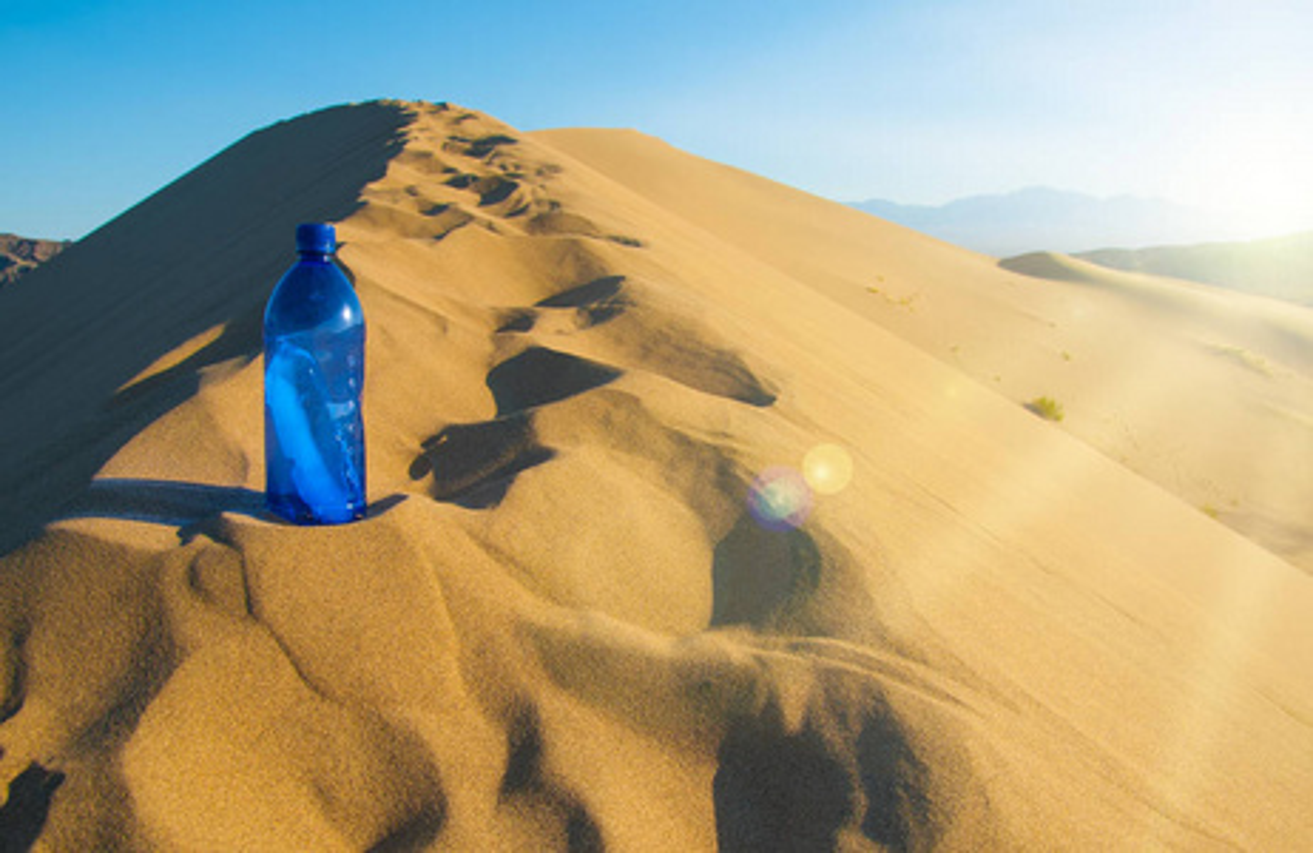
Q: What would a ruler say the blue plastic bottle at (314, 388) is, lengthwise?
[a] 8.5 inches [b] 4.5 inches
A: a
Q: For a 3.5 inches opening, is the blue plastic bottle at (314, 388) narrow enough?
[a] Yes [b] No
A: a
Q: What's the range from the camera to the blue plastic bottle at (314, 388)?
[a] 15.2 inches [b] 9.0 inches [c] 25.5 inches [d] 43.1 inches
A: c
